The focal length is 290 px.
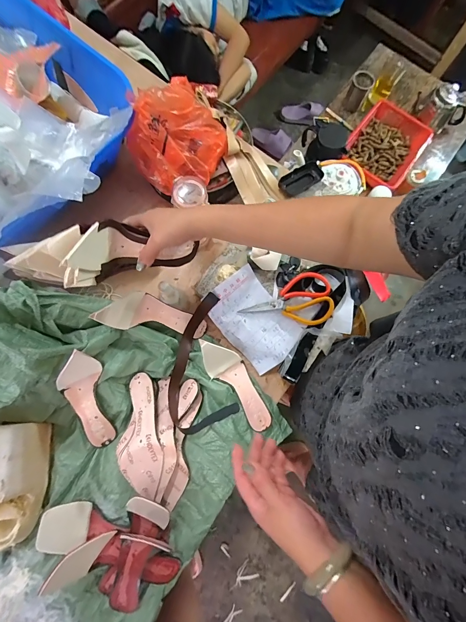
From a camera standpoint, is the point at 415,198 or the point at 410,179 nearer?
the point at 415,198

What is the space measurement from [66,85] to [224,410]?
83.8 cm

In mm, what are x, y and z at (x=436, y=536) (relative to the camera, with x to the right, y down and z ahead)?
(131, 145, 187)

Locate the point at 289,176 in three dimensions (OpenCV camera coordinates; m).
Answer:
(0.130, -0.312, 0.672)

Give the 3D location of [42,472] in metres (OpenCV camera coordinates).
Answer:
(-0.363, 0.308, 0.552)

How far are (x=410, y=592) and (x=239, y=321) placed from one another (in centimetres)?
46.2

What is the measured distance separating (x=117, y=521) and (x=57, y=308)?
423 mm

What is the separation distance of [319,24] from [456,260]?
6.450ft

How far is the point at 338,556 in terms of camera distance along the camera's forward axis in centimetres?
31.6

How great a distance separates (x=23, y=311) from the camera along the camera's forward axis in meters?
0.461

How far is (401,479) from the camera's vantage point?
215 mm

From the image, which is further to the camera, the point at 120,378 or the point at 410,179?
the point at 410,179

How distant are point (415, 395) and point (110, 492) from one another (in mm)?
588

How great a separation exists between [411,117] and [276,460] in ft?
4.045

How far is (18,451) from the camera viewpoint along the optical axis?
498 millimetres

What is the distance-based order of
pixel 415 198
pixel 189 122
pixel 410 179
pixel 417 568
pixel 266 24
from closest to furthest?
pixel 417 568
pixel 415 198
pixel 189 122
pixel 410 179
pixel 266 24

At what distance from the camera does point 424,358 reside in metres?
0.205

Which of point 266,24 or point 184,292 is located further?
point 266,24

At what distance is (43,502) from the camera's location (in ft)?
1.814

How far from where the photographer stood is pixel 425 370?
0.667ft

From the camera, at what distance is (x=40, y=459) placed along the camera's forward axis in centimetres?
55.0

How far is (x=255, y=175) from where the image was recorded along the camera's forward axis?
67.0cm

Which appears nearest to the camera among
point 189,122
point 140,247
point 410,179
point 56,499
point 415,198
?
point 415,198
